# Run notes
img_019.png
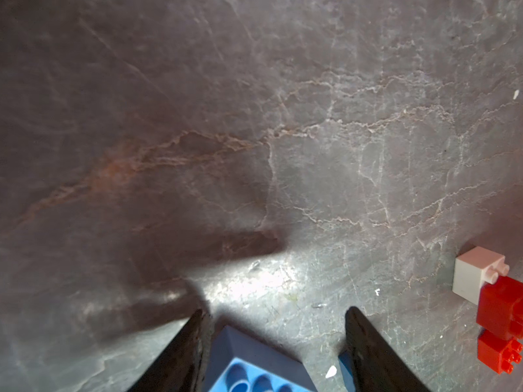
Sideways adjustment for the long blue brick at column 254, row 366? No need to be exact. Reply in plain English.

Probably 0.01 meters to the left.

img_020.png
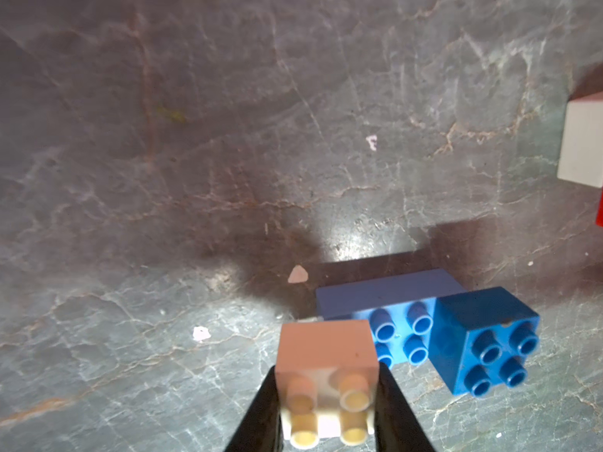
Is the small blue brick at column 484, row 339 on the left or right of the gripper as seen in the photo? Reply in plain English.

Right, I think.

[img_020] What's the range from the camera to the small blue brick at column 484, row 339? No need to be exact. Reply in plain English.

Estimated at 0.09 meters.

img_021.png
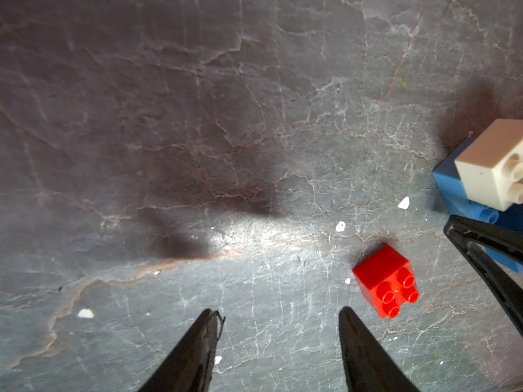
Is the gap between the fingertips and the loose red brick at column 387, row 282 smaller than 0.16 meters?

yep

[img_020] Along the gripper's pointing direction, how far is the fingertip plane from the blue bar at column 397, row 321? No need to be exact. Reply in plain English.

Looks like 0.02 meters.

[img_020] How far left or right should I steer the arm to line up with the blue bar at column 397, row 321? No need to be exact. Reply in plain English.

Should be 0.03 meters to the right.

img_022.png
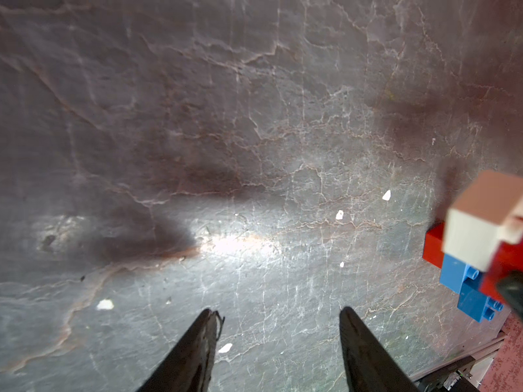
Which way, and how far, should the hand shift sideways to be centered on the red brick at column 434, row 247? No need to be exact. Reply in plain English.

Estimate: 0.16 meters to the right.

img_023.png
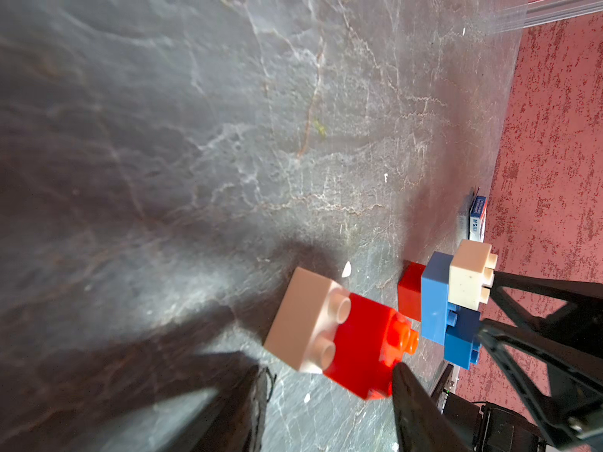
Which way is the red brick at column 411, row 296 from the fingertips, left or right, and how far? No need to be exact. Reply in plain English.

Maybe 0.07 meters to the right.

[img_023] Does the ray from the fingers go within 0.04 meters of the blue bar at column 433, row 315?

nope

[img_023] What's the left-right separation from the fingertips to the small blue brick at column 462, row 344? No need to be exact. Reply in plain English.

About 0.10 meters to the right.

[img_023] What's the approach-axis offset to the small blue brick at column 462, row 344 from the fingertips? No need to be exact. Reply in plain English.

The small blue brick at column 462, row 344 is 0.08 meters ahead.

